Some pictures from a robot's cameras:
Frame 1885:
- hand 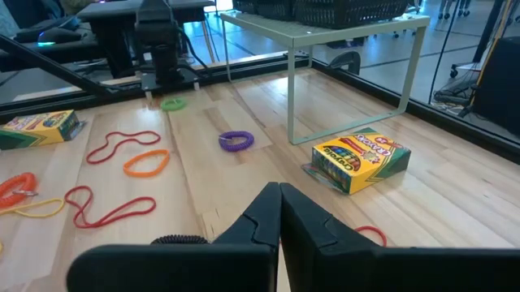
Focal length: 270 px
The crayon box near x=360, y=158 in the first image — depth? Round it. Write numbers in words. thirty-one centimetres
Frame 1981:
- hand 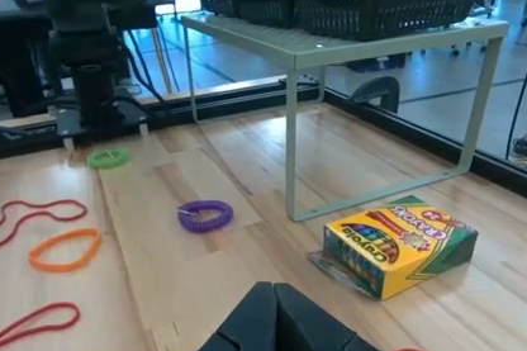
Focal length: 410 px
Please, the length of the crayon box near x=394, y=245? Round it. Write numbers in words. eleven centimetres
